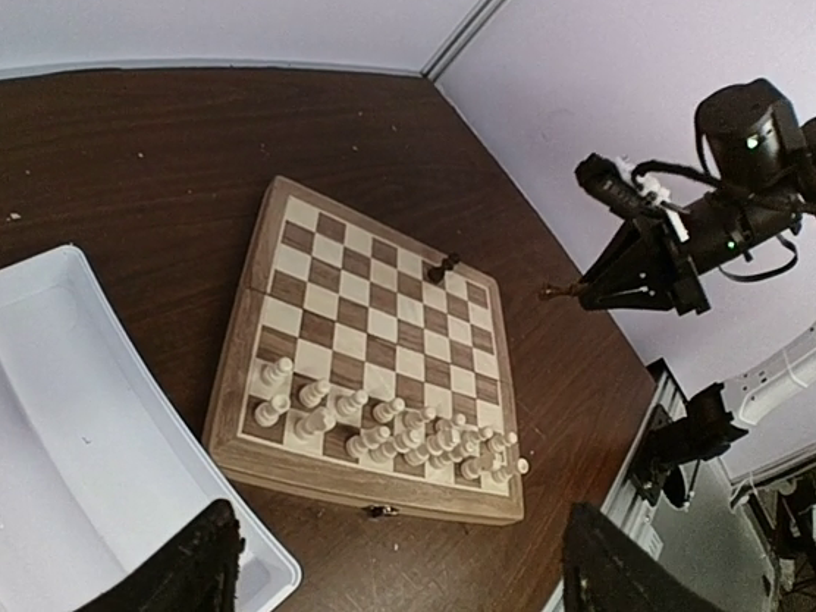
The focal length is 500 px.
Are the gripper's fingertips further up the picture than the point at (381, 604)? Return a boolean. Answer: True
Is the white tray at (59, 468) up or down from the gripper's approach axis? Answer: Down
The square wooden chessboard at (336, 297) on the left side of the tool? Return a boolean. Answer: True
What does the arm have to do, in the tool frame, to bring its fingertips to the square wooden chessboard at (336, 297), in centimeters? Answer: Left by 5.7cm, then down by 10.9cm, then forward by 31.9cm
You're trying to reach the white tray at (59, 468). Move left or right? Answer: Left
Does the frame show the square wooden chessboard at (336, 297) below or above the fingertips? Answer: Above
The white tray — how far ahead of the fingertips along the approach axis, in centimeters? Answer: 10.5cm
